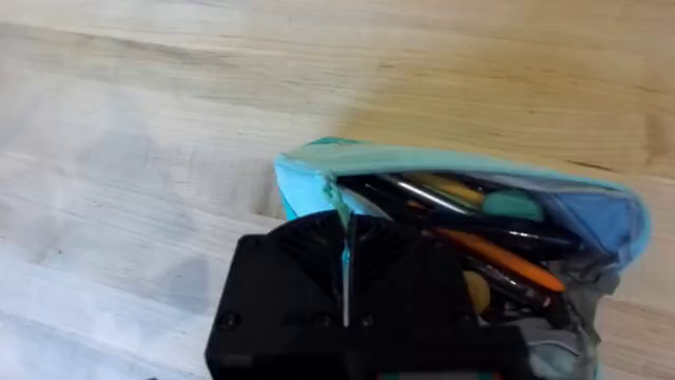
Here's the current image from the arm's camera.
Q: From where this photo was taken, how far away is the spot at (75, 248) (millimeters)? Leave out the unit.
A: 351
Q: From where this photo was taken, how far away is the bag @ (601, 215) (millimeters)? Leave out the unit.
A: 205
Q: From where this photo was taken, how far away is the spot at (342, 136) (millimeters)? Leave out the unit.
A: 324
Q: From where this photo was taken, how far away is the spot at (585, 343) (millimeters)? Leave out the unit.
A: 221
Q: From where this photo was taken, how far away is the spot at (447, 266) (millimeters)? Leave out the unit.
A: 150
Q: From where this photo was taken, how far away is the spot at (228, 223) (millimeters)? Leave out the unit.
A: 329
